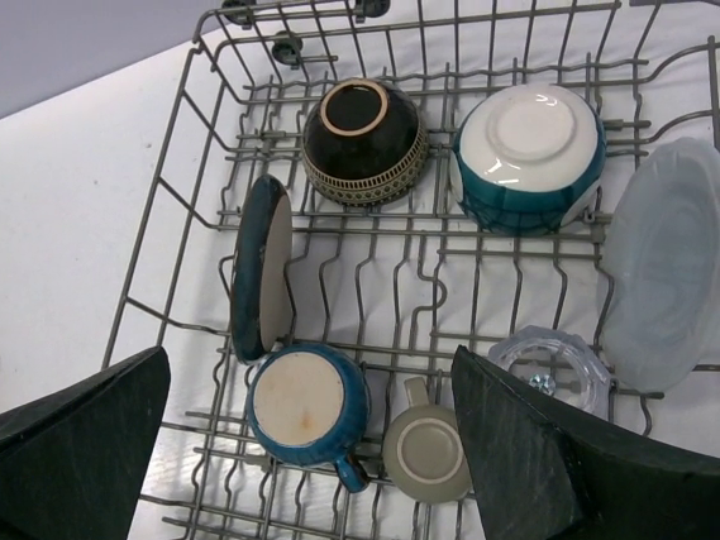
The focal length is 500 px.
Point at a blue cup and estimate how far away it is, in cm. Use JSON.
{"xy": [308, 397], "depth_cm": 32.6}
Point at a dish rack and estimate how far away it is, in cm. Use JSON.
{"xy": [395, 283], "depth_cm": 41.0}
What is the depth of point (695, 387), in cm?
33.5
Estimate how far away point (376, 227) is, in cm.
43.0
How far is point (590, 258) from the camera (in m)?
0.376
